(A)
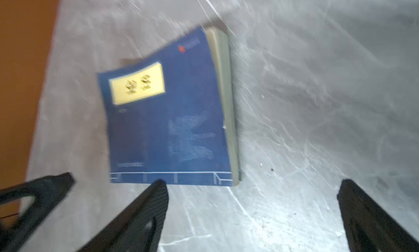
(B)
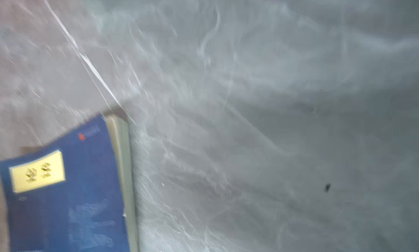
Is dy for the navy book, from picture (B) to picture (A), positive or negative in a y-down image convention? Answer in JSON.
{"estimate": "negative"}
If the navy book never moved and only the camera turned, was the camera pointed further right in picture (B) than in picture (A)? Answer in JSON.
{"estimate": "yes"}
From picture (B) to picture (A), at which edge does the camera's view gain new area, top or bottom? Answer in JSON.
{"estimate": "bottom"}
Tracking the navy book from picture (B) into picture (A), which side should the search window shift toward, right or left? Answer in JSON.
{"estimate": "right"}
